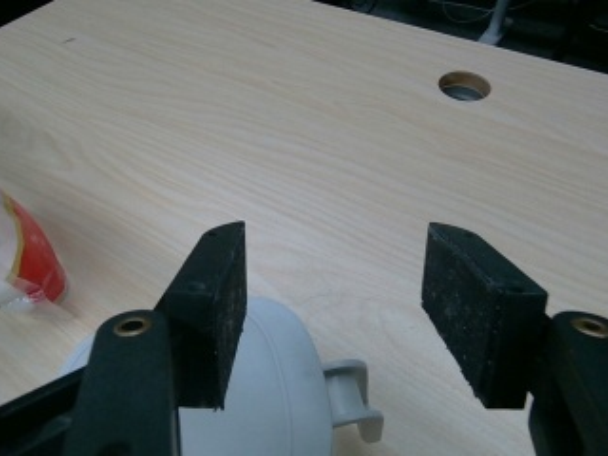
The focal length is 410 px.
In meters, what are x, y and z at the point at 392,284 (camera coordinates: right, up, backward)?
(0.059, -0.037, -0.277)

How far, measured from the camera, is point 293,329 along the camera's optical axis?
5.59 inches

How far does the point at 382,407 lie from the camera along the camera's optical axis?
0.759 feet

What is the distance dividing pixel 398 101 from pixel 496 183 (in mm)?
125

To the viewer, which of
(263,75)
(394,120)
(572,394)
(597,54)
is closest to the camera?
(572,394)

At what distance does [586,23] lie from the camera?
2.851 ft

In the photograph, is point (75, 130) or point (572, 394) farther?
point (75, 130)

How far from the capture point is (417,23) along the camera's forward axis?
162.3cm

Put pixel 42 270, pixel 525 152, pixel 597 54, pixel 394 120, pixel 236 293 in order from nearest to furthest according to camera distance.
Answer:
pixel 236 293 → pixel 42 270 → pixel 525 152 → pixel 394 120 → pixel 597 54

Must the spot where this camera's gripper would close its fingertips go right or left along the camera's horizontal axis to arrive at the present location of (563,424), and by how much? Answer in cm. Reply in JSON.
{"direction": "right", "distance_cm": 3.3}

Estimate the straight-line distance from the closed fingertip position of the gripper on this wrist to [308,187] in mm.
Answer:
222

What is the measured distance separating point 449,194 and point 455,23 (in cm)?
157.5

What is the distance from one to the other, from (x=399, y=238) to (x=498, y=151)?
5.06 inches

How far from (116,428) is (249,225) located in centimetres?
26.5

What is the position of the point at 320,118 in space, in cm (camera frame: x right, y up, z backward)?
(1.5, 10.1, -38.1)

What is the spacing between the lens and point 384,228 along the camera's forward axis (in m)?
0.304

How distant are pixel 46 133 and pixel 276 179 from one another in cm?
23.3

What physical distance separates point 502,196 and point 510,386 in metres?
0.273

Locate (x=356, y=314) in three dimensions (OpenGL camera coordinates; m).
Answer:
(0.033, -0.055, -0.265)

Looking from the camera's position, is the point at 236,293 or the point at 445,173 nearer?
the point at 236,293

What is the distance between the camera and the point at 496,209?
0.310m

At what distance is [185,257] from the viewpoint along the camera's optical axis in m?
0.297

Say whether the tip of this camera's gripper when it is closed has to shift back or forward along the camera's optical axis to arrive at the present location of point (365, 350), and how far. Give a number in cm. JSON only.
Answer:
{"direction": "forward", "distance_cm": 13.8}

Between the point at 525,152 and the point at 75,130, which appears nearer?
the point at 525,152

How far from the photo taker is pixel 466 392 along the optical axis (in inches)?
9.21

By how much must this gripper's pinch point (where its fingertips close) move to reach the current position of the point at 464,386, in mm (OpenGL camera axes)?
(84, -84, -123)

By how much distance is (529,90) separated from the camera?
393 mm
